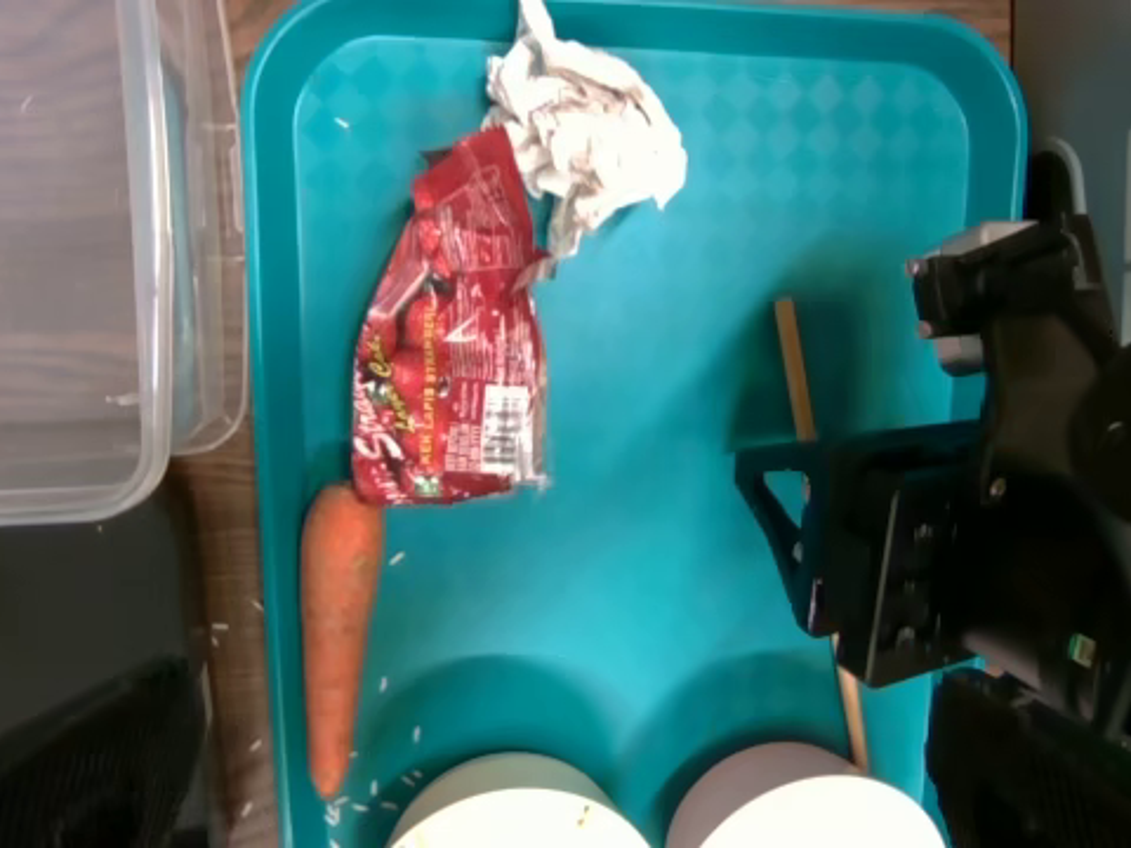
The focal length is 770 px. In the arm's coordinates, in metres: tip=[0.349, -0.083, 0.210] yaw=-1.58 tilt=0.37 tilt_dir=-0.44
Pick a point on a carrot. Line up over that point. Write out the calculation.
Carrot: pixel (342, 526)
Spot straight below the gripper: (484, 454)
Gap right in the image ≈ -0.052 m
Gap up in the image ≈ -0.024 m
Image right, in the arm's axes = (cos(yaw), sin(yaw)) = (cos(-1.58), sin(-1.58)) = (-0.009, -1.000)
Image up, in the arm's axes = (-sin(yaw), cos(yaw)) = (1.000, -0.009)
Move = gap right × image right + gap up × image up = -0.052 × (-0.009, -1.000) + (-0.024) × (1.000, -0.009) = (-0.024, 0.052) m
Goal = tip + move = (0.349, -0.083) + (-0.024, 0.052) = (0.325, -0.031) m
Length of the move = √((-0.024)² + 0.052²) = 0.057 m
Lined up already (within 0.02 m)? 0.057 ≥ 0.02, so no
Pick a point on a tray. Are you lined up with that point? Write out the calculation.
Tray: pixel (590, 639)
Spot straight below the gripper: (484, 454)
Gap right in the image ≈ 0.045 m
Gap up in the image ≈ -0.084 m
Image right, in the arm's axes = (cos(yaw), sin(yaw)) = (cos(-1.58), sin(-1.58)) = (-0.009, -1.000)
Image up, in the arm's axes = (-sin(yaw), cos(yaw)) = (1.000, -0.009)
Move = gap right × image right + gap up × image up = 0.045 × (-0.009, -1.000) + (-0.084) × (1.000, -0.009) = (-0.084, -0.044) m
Goal = tip + move = (0.349, -0.083) + (-0.084, -0.044) = (0.265, -0.127) m
Length of the move = √((-0.084)² + (-0.044)²) = 0.095 m
Lined up (within 0.02 m)? 0.095 ≥ 0.02, so no
